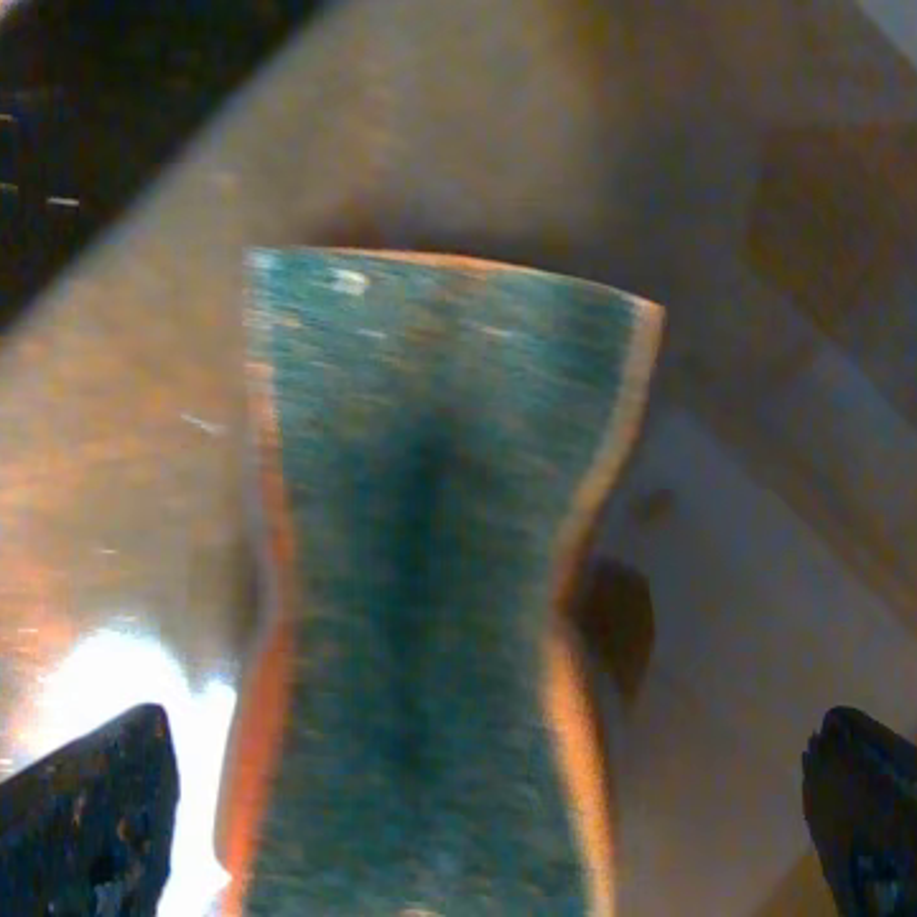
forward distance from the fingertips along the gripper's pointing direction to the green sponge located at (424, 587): 0.014 meters
